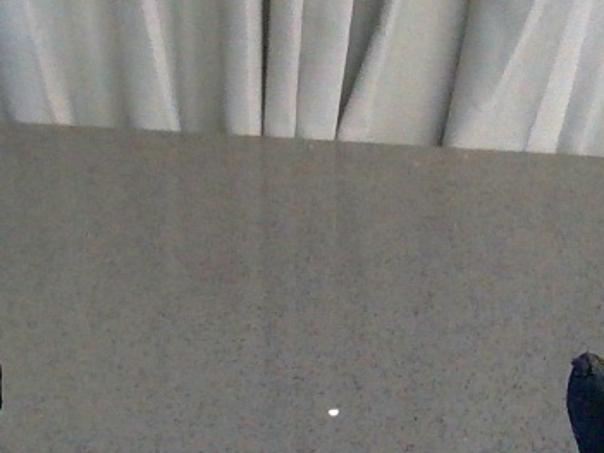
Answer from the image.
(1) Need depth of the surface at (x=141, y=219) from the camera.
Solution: 21.8 in
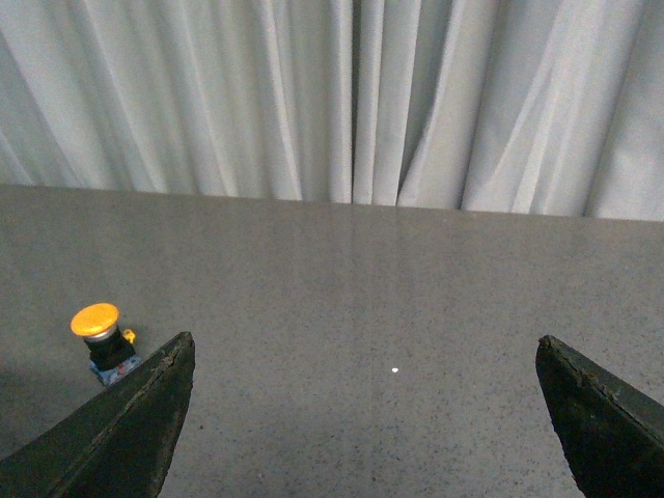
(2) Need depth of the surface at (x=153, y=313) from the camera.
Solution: 18.2 in
